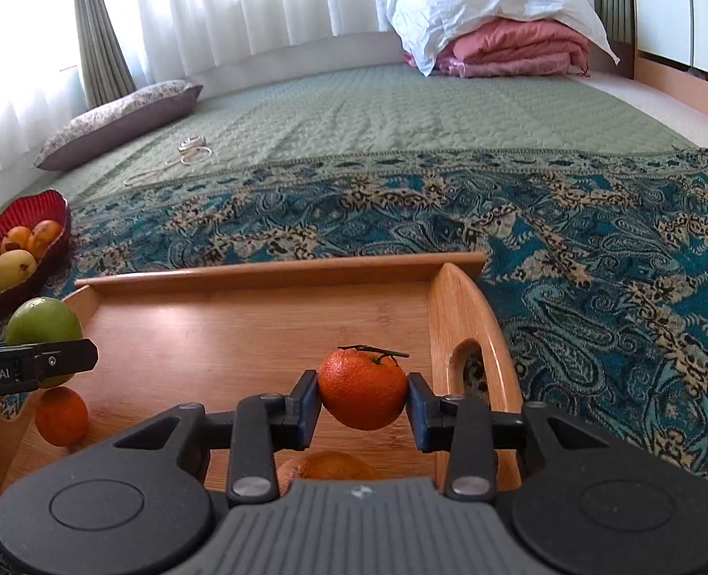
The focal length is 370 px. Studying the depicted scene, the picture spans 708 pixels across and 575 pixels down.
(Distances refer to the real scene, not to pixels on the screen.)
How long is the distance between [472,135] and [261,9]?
48.46 inches

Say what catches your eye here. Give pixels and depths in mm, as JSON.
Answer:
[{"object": "apple", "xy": [43, 320], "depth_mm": 166}, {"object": "stemmed orange tangerine", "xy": [363, 388], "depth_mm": 122}]

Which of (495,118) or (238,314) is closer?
(238,314)

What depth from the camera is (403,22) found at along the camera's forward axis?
1.061 metres

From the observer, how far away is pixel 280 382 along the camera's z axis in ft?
0.696

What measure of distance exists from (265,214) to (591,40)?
1.206m

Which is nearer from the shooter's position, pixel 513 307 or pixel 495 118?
pixel 513 307

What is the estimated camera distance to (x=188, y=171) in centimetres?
55.9

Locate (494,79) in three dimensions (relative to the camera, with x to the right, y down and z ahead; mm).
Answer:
(407, -608, 920)

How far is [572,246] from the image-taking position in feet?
0.928

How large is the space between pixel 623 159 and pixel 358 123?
18.42 inches

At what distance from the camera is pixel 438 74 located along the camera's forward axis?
3.396ft

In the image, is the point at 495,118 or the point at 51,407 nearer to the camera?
the point at 51,407

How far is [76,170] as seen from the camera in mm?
972

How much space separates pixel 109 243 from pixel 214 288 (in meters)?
0.253

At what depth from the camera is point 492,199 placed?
34.2 cm

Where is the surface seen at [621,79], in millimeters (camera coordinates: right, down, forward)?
(1000, -786, 979)

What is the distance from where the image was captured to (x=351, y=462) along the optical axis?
0.417ft
